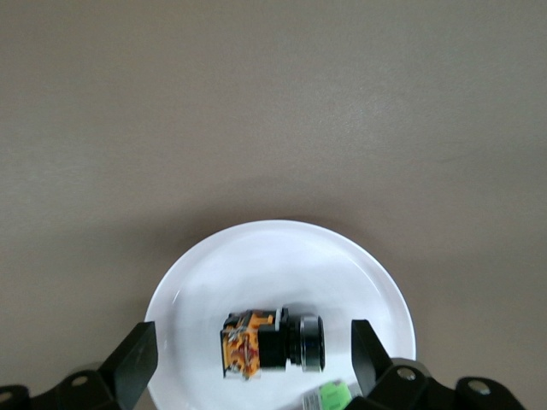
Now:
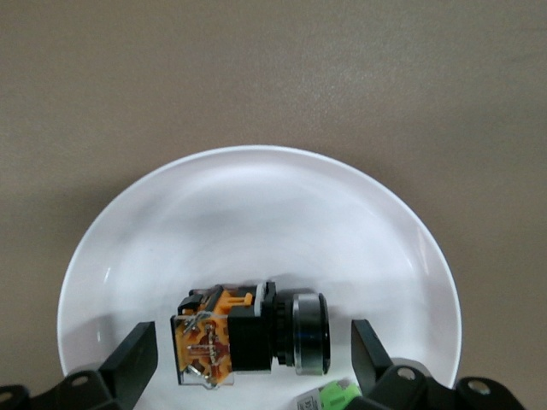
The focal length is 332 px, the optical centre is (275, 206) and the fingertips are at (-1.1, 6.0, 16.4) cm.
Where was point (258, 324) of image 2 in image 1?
[277, 336]
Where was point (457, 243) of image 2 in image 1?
[414, 282]
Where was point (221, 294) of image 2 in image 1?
[251, 316]
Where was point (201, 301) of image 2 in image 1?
[238, 320]
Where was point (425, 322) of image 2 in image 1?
[392, 337]
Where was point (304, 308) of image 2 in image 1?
[308, 326]
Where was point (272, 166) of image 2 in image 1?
[285, 230]
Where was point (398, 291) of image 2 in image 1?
[373, 315]
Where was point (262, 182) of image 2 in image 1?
[279, 241]
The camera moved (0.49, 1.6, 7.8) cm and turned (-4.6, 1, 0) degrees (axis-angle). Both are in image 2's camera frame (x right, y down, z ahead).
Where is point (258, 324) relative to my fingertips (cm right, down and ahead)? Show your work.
Same point in image 1: (277, 336)
Lens distortion: small
Corrected for the turn = (277, 336) rotated by (4.6, -1, 0) degrees = (271, 306)
Shift in y = 306 - 324 = -18 px
Pixels from centre = 306 - 206 = 100 px
Depth = (focal length · move down - pixels from centre · move ahead) / shift = (332 · 1.6 - 100 · 7.8) / (-18) = (531.2 - 780) / (-18) = -248.8 / (-18) = 13.8 cm
Right of the camera = (x - centre x) · depth / focal length = (258 - 275) · 13.8 / 332 = -0.7 cm
Down from the camera = (y - centre y) · depth / focal length = (324 - 206) · 13.8 / 332 = 4.9 cm
Offset = (right, down, depth) - fingertips = (-0.7, 4.9, 13.8) - (-1.1, 6.0, 16.4) = (0.4, -1.1, -2.6) cm
Is that point where the fingertips would close? maybe
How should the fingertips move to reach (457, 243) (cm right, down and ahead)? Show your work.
Same point in image 1: (414, 282)
Lens distortion: small
Corrected for the turn = (414, 282) rotated by (4.6, -1, 0) degrees = (405, 254)
Shift in x = 405 - 457 = -52 px
Pixels from centre = 405 - 275 = 130 px
Depth = (focal length · move right - pixels from centre · move ahead) / shift = (332 · 0.49 - 130 · 7.8) / (-52) = (162.68 - 1014) / (-52) = -851.32 / (-52) = 16.4 cm
Right of the camera = (x - centre x) · depth / focal length = (457 - 275) · 16.4 / 332 = 9.0 cm
Down from the camera = (y - centre y) · depth / focal length = (243 - 206) · 16.4 / 332 = 1.8 cm
Offset = (right, down, depth) - fingertips = (9.0, 1.8, 16.4) - (-1.1, 6.0, 16.4) = (10.1, -4.2, 0.0) cm
Is that point where the fingertips would close? no
